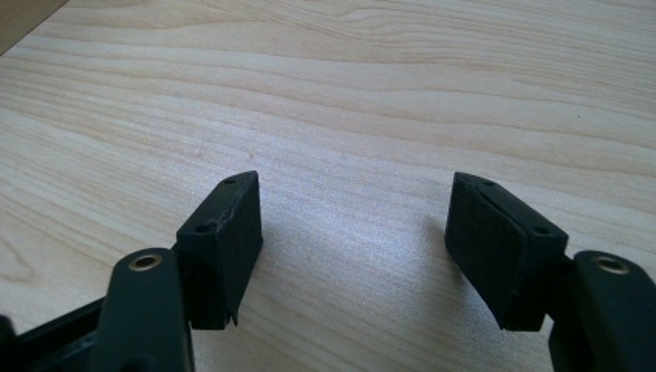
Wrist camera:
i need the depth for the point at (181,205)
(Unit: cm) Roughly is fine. 11
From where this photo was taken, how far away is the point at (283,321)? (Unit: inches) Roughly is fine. 4
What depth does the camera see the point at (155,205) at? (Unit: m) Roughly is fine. 0.11
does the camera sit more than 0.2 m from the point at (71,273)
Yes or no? No
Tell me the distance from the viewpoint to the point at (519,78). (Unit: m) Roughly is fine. 0.14
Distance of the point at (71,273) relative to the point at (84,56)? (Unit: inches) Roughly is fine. 4
